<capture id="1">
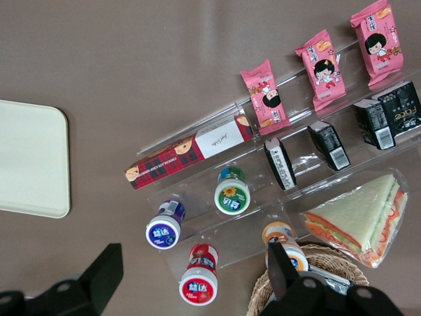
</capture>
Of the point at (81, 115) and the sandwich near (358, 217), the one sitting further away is the point at (81, 115).
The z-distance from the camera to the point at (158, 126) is 54.0 cm.
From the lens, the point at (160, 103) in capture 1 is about 52.7 cm away.
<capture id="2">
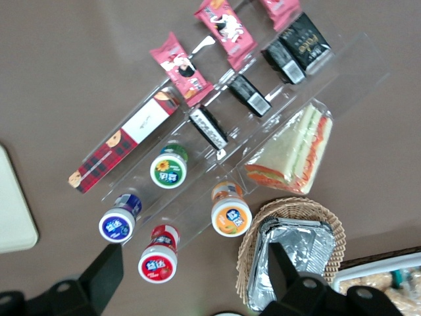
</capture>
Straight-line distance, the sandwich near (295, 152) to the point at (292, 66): 14.2 cm.
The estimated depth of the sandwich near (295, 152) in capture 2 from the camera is 32.4 cm.
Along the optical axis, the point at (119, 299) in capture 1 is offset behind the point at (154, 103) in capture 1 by 14.3 cm.
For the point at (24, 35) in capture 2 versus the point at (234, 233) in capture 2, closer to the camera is the point at (234, 233) in capture 2.
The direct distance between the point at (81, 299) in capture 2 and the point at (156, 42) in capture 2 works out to 49.7 cm.
